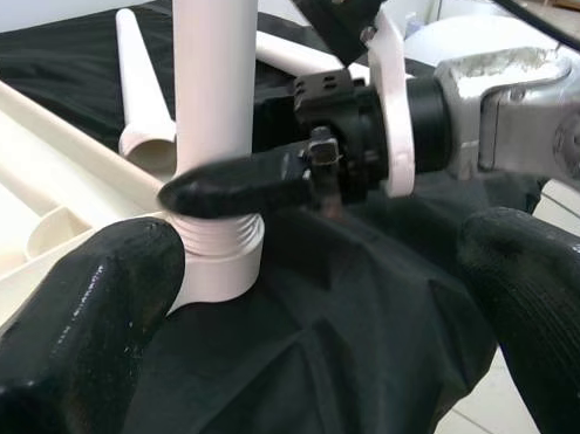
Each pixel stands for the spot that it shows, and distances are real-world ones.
What's the distance between the point at (243, 356) and the point at (462, 151)?
=> That's roughly 13.3cm.
Which sits closer to the camera, the point at (536, 158) or the point at (498, 186), in this frame?
=> The point at (536, 158) is closer.
Is the point at (380, 211) more than 70cm from where the picture was taken?
=> No.
Work out how far the point at (498, 186) is from the point at (380, 211).
=> It comes to 11.2cm.
Say the depth of the point at (31, 43).
=> The camera is 46.6cm from the point at (31, 43).
I'd like to know which is nearer the camera: the point at (471, 259) or the point at (243, 356).
=> The point at (471, 259) is closest.
Find the distance between the point at (462, 151) and the camera.
=> It's about 21.3cm away.
